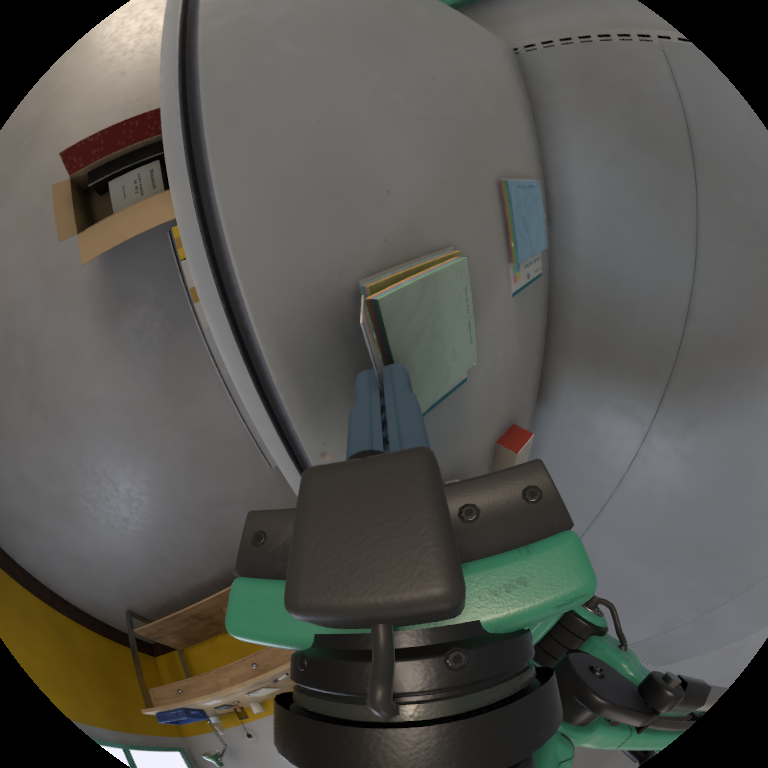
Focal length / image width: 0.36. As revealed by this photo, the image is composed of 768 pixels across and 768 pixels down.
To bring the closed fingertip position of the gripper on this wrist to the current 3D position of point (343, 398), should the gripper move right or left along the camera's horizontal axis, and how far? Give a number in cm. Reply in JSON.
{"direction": "left", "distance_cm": 2.3}

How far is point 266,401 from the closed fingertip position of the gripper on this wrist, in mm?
63

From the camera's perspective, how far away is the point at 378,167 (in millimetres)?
117

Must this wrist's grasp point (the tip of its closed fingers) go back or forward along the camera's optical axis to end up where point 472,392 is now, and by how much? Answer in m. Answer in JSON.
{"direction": "forward", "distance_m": 0.116}

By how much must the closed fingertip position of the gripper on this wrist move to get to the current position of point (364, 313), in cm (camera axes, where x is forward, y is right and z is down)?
(-2.1, -0.8, -2.7)

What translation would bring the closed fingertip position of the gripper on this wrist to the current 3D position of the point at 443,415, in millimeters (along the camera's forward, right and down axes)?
(99, 49, 27)

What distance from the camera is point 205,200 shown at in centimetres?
8.3

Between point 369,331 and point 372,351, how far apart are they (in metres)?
0.011

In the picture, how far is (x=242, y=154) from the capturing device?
3.06 inches

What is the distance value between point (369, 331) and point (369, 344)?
1.3 centimetres

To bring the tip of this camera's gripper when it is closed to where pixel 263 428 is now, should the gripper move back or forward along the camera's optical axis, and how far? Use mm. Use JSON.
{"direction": "forward", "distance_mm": 20}

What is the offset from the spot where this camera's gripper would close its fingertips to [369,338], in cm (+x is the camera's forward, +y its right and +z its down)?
(-2.4, -0.6, -1.7)

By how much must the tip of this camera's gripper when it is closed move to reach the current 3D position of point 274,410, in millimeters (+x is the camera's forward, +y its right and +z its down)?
(14, -59, 15)

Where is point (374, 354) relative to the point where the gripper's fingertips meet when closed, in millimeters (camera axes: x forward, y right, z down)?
(-19, -4, -11)

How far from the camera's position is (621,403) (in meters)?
0.263

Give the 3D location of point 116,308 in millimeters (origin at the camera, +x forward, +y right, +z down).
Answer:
(722, -1088, -307)

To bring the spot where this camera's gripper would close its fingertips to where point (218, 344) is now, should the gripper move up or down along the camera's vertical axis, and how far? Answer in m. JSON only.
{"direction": "up", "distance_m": 0.020}

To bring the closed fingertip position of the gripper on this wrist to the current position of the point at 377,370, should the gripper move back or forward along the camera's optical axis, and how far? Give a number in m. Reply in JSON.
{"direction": "back", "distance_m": 0.021}

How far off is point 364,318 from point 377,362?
0.066 ft

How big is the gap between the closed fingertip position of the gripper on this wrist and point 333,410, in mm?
43
